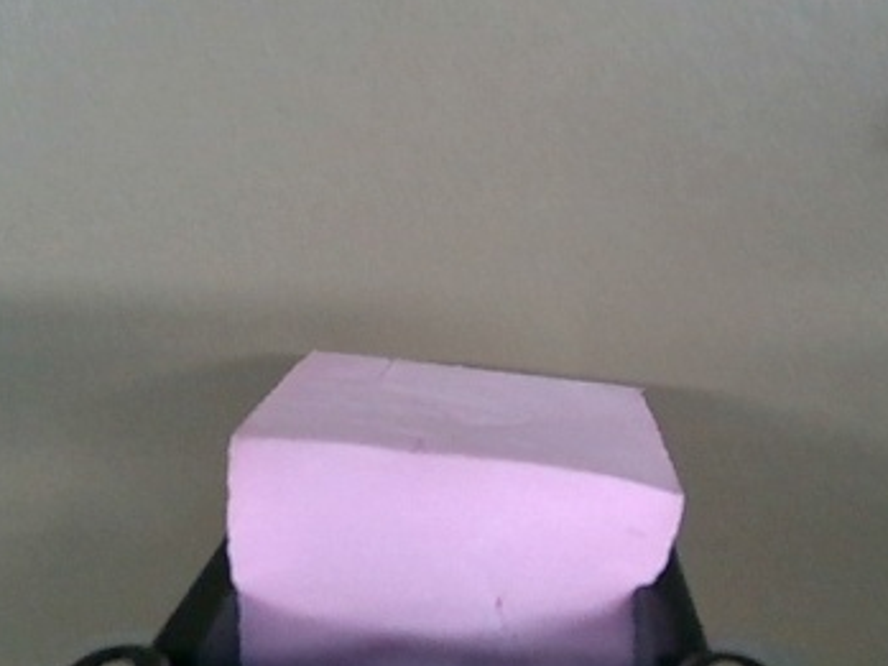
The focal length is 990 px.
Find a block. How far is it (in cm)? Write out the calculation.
Pixel: (447, 534)
Edge pixels: (242, 596), (629, 611)
Span in the image = √((629 − 242)² + (611 − 596)²) = 387 px
Real span ≈ 5.1 cm
Distance from the camera = focal length × real span ÷ span in the image = 990 × 5.1 ÷ 387 = 13.0 cm
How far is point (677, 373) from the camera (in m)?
0.217
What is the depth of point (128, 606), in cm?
22.5
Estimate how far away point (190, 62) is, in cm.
21.0
